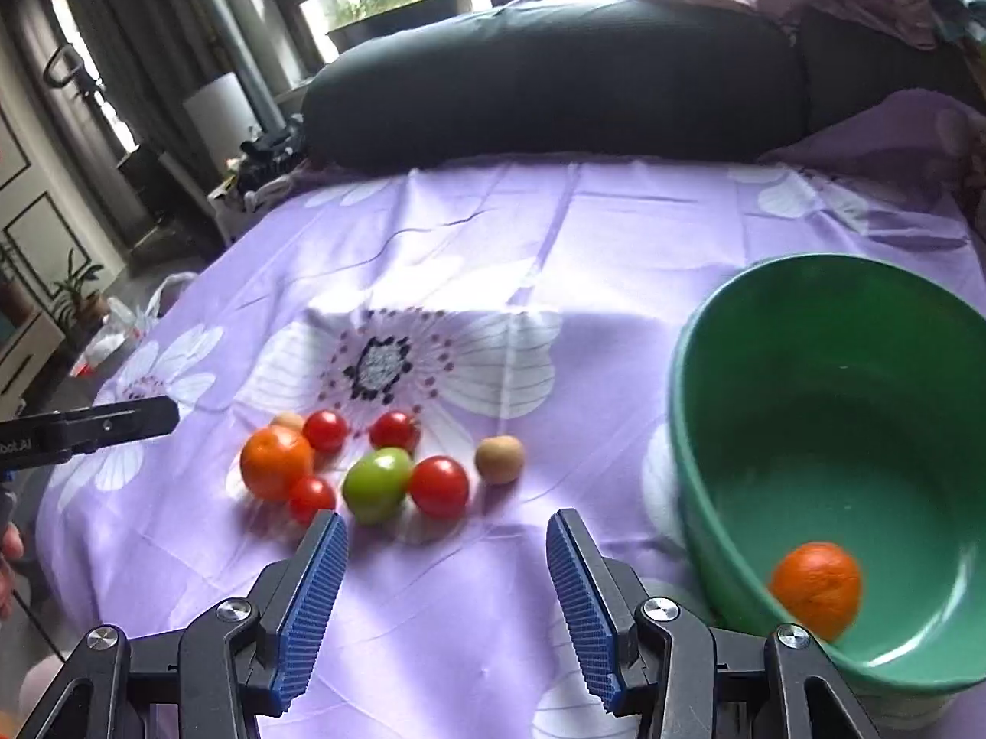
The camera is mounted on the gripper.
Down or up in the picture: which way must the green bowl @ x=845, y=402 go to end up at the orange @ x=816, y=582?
down
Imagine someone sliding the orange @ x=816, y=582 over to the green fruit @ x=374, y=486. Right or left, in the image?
left
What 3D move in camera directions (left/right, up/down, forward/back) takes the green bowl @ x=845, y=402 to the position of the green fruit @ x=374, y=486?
left 253 mm; down 42 mm; forward 42 mm
